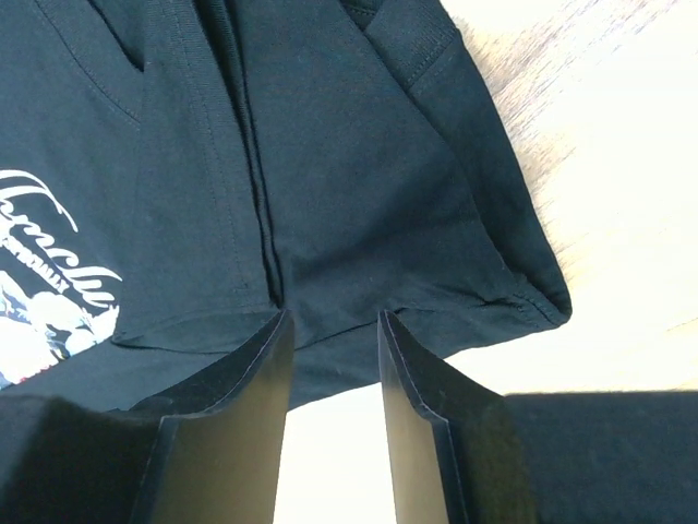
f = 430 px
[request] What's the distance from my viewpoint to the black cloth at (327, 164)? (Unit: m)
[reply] 0.180m.
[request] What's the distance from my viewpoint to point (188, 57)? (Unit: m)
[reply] 0.168m.
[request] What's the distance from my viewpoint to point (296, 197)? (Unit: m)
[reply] 0.191m.
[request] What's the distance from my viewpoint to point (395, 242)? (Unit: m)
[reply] 0.185m.
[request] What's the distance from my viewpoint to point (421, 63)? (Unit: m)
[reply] 0.153m.
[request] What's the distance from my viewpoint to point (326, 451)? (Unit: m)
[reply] 0.272m.
